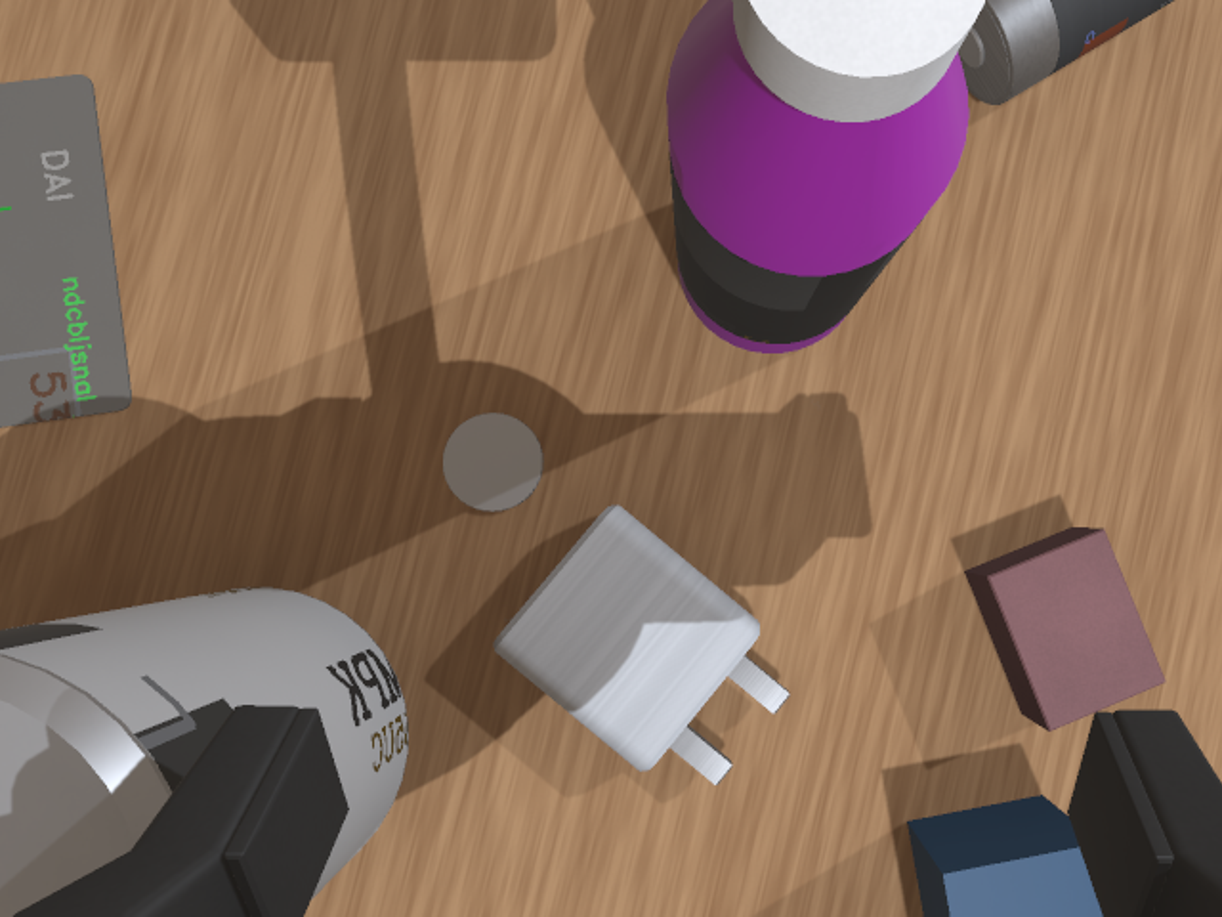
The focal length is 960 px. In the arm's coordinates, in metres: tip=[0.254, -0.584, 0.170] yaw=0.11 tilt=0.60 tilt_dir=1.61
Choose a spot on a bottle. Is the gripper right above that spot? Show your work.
Bottle: at (808, 153)
Spot straight below the gripper: (703, 651)
Offset right in the picture ≈ 0.012 m
Offset up in the picture ≈ 0.082 m
Picture right, in the arm's axes = (cos(yaw), sin(yaw)) = (cos(0.11), sin(0.11)) = (0.994, 0.110)
Picture up, in the arm's axes = (-sin(yaw), cos(yaw)) = (-0.110, 0.994)
Move = offset right × picture right + offset up × picture up = 0.012 × (0.994, 0.110) + 0.082 × (-0.110, 0.994) = (0.003, 0.083) m
Goal = tip + move = (0.254, -0.584) + (0.003, 0.083) = (0.257, -0.501) m
Distance to move = √(0.003² + 0.083²) = 0.083 m
Lined up (within 0.02 m)? 0.083 ≥ 0.02, so no
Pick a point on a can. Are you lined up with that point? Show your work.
Can: at (130, 726)
Spot straight below the gripper: (703, 651)
Offset right in the picture ≈ -0.082 m
Offset up in the picture ≈ 0.002 m
Picture right, in the arm's axes = (cos(yaw), sin(yaw)) = (cos(0.11), sin(0.11)) = (0.994, 0.110)
Picture up, in the arm's axes = (-sin(yaw), cos(yaw)) = (-0.110, 0.994)
Move = offset right × picture right + offset up × picture up = -0.082 × (0.994, 0.110) + 0.002 × (-0.110, 0.994) = (-0.082, -0.007) m
Goal = tip + move = (0.254, -0.584) + (-0.082, -0.007) = (0.172, -0.591) m
Distance to move = √((-0.082)² + (-0.007)²) = 0.082 m
Lined up (within 0.02 m)? 0.082 ≥ 0.02, so no
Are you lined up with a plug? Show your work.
Plug: at (636, 644)
Spot straight below the gripper: (703, 651)
Offset right in the picture ≈ -0.016 m
Offset up in the picture ≈ 0.001 m
Picture right, in the arm's axes = (cos(yaw), sin(yaw)) = (cos(0.11), sin(0.11)) = (0.994, 0.110)
Picture up, in the arm's axes = (-sin(yaw), cos(yaw)) = (-0.110, 0.994)
Move = offset right × picture right + offset up × picture up = -0.016 × (0.994, 0.110) + 0.001 × (-0.110, 0.994) = (-0.016, -0.001) m
Goal = tip + move = (0.254, -0.584) + (-0.016, -0.001) = (0.238, -0.585) m
Distance to move = √((-0.016)² + (-0.001)²) = 0.016 m
Lined up (within 0.02 m)? 0.016 < 0.02, so yes
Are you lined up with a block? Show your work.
Block: at (1001, 862)
Spot straight below the gripper: (703, 651)
Offset right in the picture ≈ 0.066 m
Offset up in the picture ≈ -0.043 m
Picture right, in the arm's axes = (cos(yaw), sin(yaw)) = (cos(0.11), sin(0.11)) = (0.994, 0.110)
Picture up, in the arm's axes = (-sin(yaw), cos(yaw)) = (-0.110, 0.994)
Move = offset right × picture right + offset up × picture up = 0.066 × (0.994, 0.110) + (-0.043) × (-0.110, 0.994) = (0.070, -0.035) m
Goal = tip + move = (0.254, -0.584) + (0.070, -0.035) = (0.324, -0.619) m
Distance to move = √(0.070² + (-0.035)²) = 0.078 m
Lined up (within 0.02 m)? 0.078 ≥ 0.02, so no
